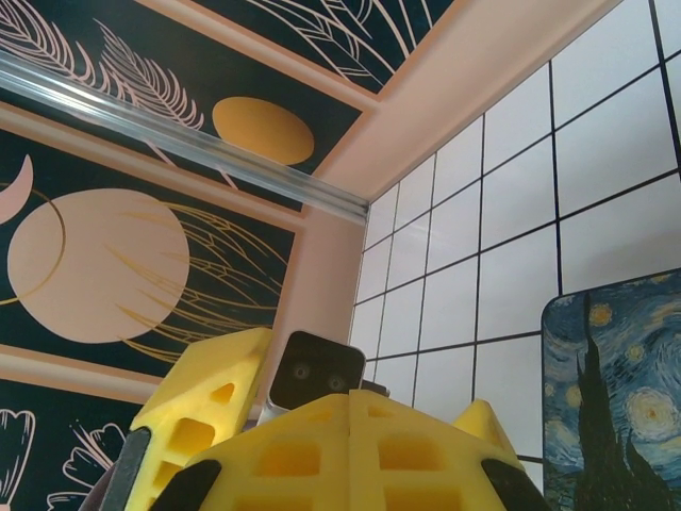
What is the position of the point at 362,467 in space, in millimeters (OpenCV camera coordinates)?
(3, 31, 61)

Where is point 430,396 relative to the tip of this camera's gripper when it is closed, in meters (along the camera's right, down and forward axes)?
(0.097, 0.115, 0.367)

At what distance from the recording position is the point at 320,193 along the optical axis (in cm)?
83.4

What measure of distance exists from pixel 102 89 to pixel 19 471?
571mm

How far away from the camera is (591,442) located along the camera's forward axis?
21.3cm

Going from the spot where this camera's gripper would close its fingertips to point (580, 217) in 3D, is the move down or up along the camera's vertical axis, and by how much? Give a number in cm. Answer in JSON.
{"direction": "up", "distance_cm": 7.0}

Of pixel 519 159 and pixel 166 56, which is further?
pixel 166 56

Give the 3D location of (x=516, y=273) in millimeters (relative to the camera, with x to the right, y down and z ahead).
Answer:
(168, 12, 399)

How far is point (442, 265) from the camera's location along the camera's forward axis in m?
0.52

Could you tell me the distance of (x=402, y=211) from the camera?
664 mm

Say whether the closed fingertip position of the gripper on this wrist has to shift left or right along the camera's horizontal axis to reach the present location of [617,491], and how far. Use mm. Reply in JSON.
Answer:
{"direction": "right", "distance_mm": 128}

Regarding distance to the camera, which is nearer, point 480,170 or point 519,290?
point 519,290

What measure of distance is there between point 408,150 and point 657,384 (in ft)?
1.81

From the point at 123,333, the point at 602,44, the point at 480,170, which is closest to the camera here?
the point at 602,44

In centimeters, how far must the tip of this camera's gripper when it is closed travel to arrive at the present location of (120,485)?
6.5

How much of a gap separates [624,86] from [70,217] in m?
0.73

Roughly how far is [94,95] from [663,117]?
771 mm

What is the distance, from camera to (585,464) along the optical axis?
0.21 m

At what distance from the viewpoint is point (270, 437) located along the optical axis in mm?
71

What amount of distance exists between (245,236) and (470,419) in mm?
684

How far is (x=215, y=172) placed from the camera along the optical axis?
30.42 inches

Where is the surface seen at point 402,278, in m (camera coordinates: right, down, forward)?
(0.089, 0.026, 0.599)

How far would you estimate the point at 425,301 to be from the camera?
0.53 m

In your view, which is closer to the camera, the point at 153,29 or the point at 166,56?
the point at 153,29

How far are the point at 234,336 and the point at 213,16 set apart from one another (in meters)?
0.53

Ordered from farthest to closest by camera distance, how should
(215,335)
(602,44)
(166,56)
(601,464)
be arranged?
(215,335)
(166,56)
(602,44)
(601,464)

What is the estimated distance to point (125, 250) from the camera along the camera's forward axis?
671 millimetres
